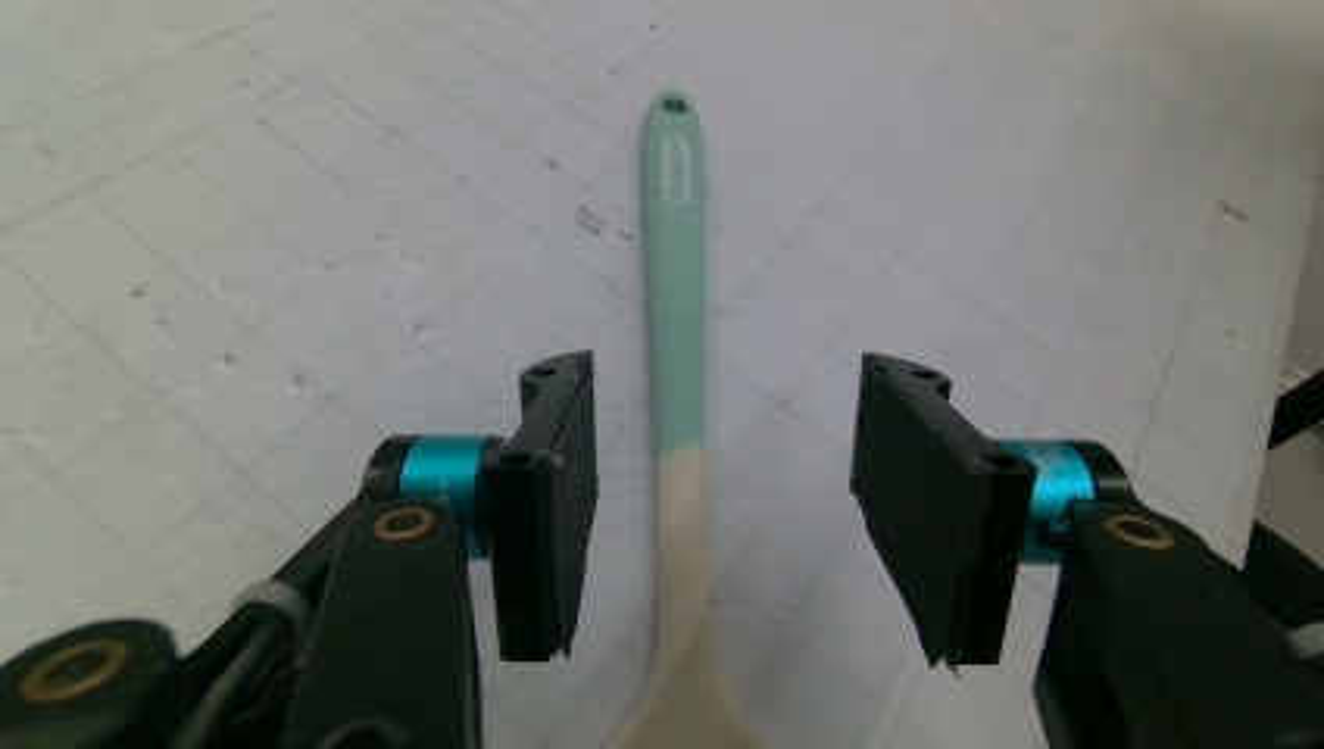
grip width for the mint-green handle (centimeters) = 1.3
